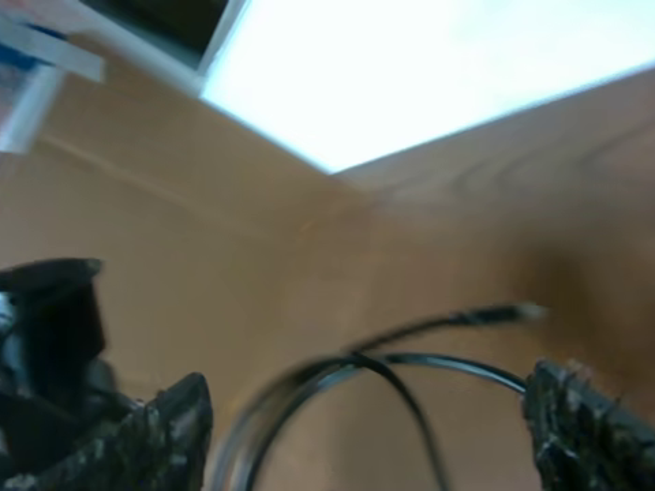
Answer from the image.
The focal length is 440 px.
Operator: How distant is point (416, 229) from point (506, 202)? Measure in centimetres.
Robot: About 16.5cm, straight-line.
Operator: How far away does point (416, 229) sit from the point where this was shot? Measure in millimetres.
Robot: Point (416, 229) sits about 653mm away.
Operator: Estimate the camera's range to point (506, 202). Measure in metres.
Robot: 0.511m, roughly.
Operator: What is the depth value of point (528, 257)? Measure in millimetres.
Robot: It's roughly 448mm from the lens.
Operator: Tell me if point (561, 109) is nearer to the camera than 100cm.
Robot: yes
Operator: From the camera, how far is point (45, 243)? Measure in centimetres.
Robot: It's roughly 88.1cm from the lens.
